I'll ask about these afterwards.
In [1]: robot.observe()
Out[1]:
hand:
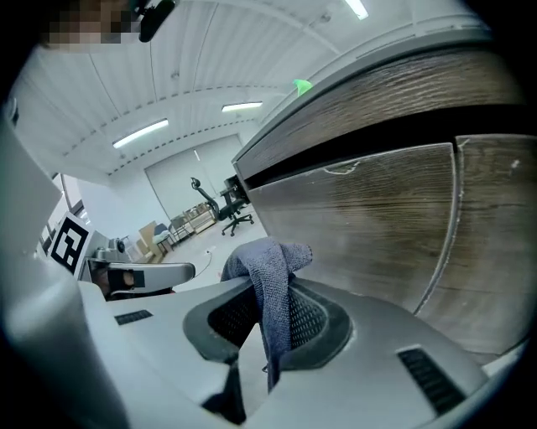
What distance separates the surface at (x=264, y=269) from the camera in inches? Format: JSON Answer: {"result_in": 3.4}
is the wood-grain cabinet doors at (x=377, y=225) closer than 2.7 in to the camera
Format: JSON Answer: {"result": false}
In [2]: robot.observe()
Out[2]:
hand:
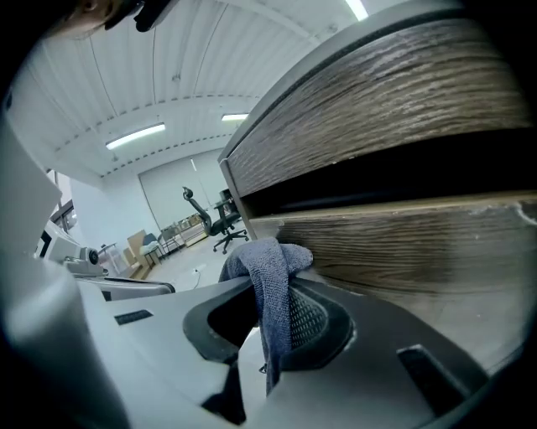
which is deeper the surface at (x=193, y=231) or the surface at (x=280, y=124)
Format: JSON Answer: {"result": "surface at (x=193, y=231)"}
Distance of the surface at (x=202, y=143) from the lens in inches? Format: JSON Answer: {"result_in": 140.9}
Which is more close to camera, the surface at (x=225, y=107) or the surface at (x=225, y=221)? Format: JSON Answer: {"result": "surface at (x=225, y=221)"}
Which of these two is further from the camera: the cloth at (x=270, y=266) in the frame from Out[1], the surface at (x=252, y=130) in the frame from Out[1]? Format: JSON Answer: {"result": "surface at (x=252, y=130) in the frame from Out[1]"}
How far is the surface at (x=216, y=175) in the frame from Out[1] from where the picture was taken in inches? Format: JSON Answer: {"result_in": 157.7}
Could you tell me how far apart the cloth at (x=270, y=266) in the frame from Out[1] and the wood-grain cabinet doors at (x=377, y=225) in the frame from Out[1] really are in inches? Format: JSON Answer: {"result_in": 5.9}
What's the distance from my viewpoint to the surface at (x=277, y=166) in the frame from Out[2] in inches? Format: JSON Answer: {"result_in": 3.6}
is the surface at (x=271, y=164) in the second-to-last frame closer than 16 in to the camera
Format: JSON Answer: {"result": true}
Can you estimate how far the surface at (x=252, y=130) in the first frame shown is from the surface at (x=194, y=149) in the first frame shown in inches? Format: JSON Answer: {"result_in": 90.7}
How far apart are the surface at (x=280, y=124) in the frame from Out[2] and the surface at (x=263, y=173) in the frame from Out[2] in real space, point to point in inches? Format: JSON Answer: {"result_in": 1.7}
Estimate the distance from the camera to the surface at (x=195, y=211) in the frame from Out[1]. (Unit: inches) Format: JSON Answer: {"result_in": 144.2}
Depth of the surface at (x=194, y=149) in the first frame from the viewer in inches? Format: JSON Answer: {"result_in": 140.1}
